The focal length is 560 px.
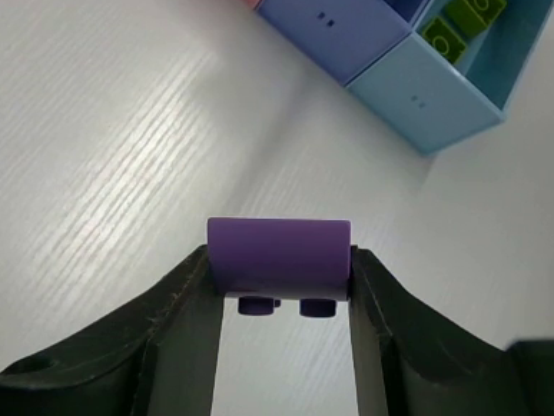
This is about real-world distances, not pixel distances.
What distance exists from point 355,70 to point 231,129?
0.09m

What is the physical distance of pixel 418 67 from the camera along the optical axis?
31.0 centimetres

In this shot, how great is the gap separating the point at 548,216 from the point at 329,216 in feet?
0.61

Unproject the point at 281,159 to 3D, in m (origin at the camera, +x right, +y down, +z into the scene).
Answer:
(0.003, -0.029, 0.330)

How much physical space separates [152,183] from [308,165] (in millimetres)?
93

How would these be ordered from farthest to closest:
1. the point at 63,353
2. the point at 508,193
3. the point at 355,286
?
the point at 508,193, the point at 355,286, the point at 63,353

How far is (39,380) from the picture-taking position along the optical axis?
66 mm

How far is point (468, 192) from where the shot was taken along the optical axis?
0.38 metres

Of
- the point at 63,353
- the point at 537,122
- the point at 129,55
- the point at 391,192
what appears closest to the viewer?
the point at 63,353

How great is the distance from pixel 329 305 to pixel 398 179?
9.10 inches

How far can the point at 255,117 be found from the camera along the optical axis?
1.083 feet

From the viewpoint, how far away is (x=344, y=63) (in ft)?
1.12

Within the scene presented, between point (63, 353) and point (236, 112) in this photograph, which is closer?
point (63, 353)

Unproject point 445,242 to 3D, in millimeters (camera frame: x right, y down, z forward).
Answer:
(111, 23, 364)

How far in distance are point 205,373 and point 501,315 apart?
0.985 feet

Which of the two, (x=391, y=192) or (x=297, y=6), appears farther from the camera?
(x=391, y=192)

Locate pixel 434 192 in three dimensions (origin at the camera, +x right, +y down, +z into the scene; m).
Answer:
(0.105, -0.011, 0.370)

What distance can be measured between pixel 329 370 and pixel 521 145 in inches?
9.05

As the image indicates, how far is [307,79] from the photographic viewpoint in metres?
0.35

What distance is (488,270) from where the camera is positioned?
0.37m

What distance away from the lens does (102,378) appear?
0.07 metres

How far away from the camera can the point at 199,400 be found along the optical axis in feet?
0.38

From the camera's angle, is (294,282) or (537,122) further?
(537,122)
